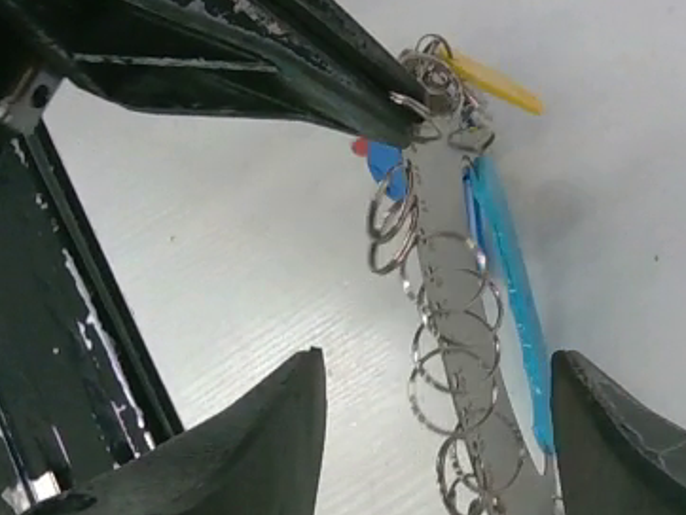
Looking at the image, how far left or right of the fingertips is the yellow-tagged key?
Taken left-right from the claw, the yellow-tagged key is located 2.0 centimetres right.
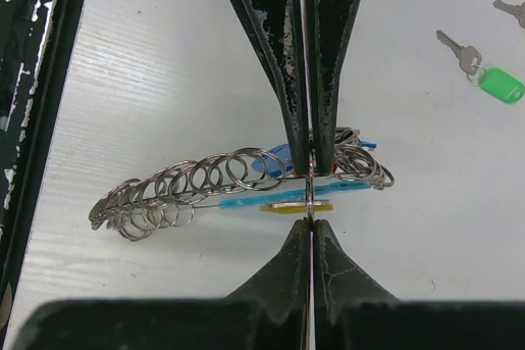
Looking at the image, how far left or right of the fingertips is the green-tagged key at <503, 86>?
Taken left-right from the claw, the green-tagged key at <503, 86> is located 17.2 centimetres right.
